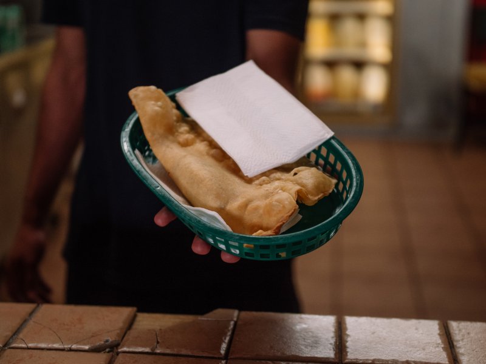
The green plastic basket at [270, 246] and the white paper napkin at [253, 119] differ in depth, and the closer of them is the green plastic basket.
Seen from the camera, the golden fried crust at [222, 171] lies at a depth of 0.863 m.
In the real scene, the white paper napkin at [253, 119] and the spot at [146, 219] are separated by 0.325 m, point to point.
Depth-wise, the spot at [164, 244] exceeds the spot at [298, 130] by 0.279 m.
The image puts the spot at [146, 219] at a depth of 1.170 m.
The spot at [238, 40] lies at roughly 1.141 m from the camera.
